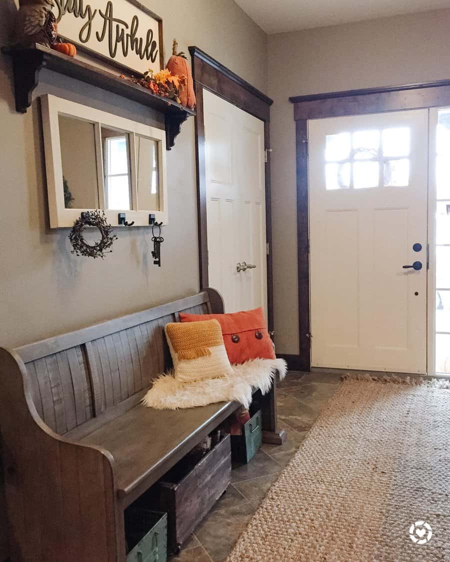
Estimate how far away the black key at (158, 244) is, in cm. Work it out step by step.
Edges: (158, 222), (157, 266)
Real span ≈ 22.0 cm
Apparent span = √((158 - 157)² + (266 - 222)²) = 44 px
Focal length ≈ 530 px
Depth = focal length × real span / apparent span = 530 × 22.0 / 44 = 265.0 cm
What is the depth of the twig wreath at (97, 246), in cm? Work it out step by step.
Edges: (68, 237), (117, 238)
Real span ≈ 19.2 cm
Apparent span = √((117 - 68)² + (238 - 237)²) = 49 px
Depth = focal length × real span / apparent span = 530 × 19.2 / 49 = 207.7 cm
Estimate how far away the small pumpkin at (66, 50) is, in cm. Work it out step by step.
Edges: (53, 44), (76, 54)
Real span ≈ 9.0 cm
Apparent span = √((76 - 53)² + (54 - 44)²) = 25 px
Depth = focal length × real span / apparent span = 530 × 9.0 / 25 = 190.8 cm
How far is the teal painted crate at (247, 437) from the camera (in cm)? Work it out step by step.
Edges: (259, 410), (233, 463)
Real span ≈ 30.9 cm
Apparent span = √((259 - 233)² + (463 - 410)²) = 59 px
Depth = focal length × real span / apparent span = 530 × 30.9 / 59 = 277.6 cm
